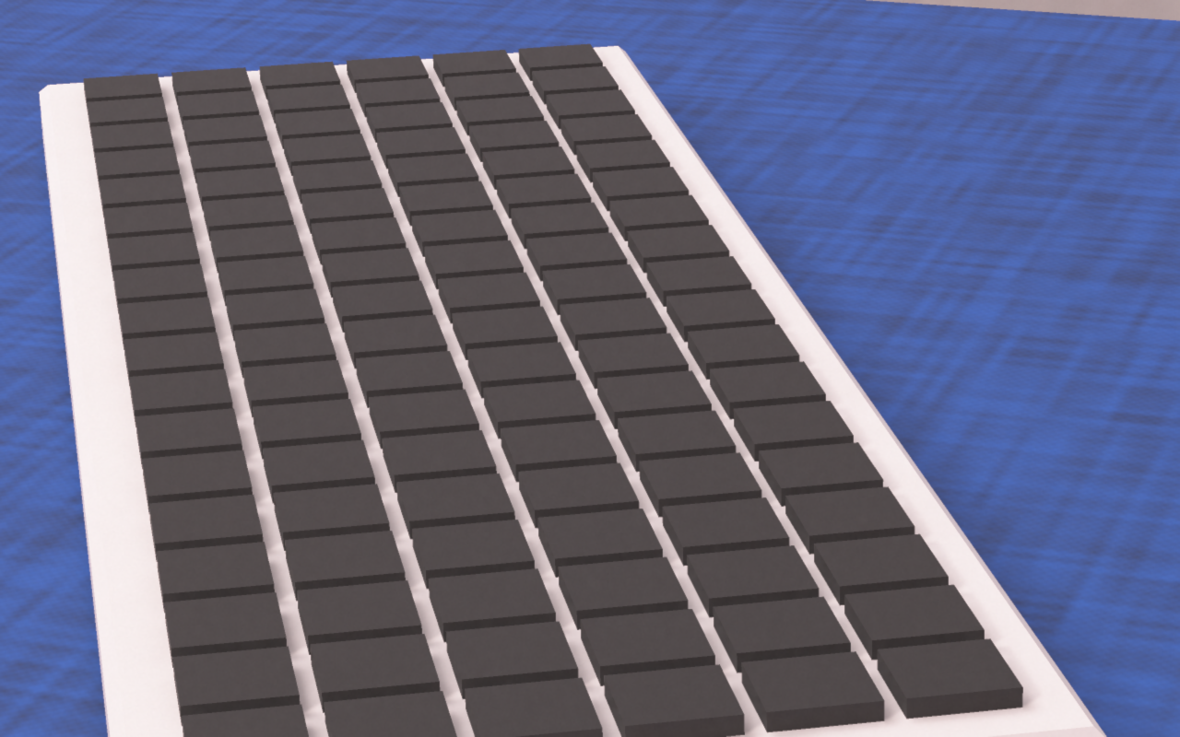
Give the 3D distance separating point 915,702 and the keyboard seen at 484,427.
12.6 cm

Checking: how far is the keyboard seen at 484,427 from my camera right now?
58.6 cm

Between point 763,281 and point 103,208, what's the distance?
13.2 cm

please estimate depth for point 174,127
75.3 cm

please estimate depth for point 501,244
66.5 cm

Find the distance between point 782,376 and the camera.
59.6 cm

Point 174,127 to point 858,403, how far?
21.5 cm

